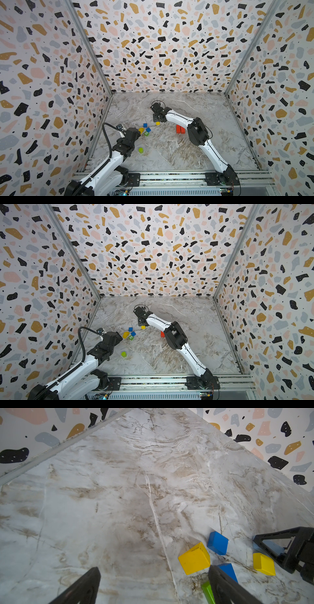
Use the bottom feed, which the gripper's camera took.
Quick check: how far is the tabletop at (x=118, y=509) from pixel (x=246, y=503), in inches? 12.3
What is the depth value of the tabletop at (x=118, y=509), in inches? 7.8
How far is pixel (x=267, y=589) from pixel (x=93, y=568), in inches? 12.0
Estimate the distance from the camera to pixel (x=74, y=424). In inches, please. 11.0
